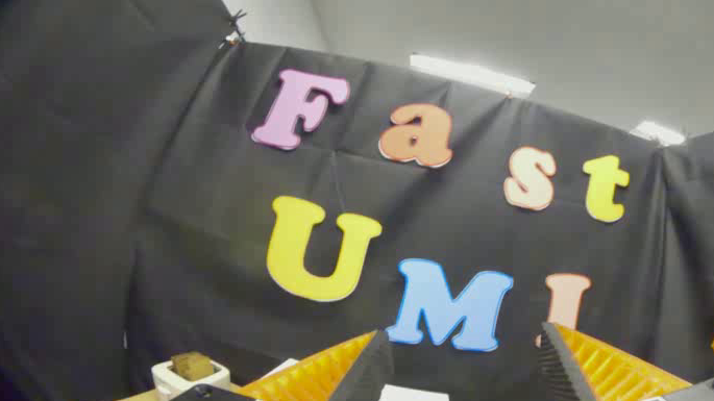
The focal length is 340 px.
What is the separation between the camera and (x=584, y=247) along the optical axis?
933mm

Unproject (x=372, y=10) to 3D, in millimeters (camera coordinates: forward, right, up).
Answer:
(2653, 11, 1978)

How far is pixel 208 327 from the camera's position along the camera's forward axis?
970 mm

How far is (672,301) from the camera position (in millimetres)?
663

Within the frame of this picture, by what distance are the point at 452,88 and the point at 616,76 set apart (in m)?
2.143

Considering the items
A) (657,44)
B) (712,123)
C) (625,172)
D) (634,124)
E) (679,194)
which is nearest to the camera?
(679,194)

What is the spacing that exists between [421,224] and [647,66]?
2.533m

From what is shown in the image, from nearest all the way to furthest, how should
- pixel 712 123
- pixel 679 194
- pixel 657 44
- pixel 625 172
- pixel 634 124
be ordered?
pixel 679 194
pixel 625 172
pixel 657 44
pixel 712 123
pixel 634 124

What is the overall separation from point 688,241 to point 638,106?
2.508 meters

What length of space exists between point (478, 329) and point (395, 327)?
261mm

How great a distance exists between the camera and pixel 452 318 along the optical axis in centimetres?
94.8

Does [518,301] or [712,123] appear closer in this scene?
[518,301]

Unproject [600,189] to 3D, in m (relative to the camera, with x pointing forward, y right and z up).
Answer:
(0.977, 0.881, 0.038)

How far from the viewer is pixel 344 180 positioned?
42.95 inches

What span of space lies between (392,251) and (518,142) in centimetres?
62.6

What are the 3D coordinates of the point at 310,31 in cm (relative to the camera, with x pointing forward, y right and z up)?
(297.6, -60.1, 188.2)

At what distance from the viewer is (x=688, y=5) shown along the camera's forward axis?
0.937 m

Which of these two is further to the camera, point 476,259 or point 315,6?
point 315,6

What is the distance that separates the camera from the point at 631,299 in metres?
0.828

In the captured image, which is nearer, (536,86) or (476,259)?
(476,259)

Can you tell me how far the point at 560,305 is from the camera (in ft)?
2.926

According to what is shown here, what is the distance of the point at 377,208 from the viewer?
1.052 metres

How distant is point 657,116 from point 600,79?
80.0cm
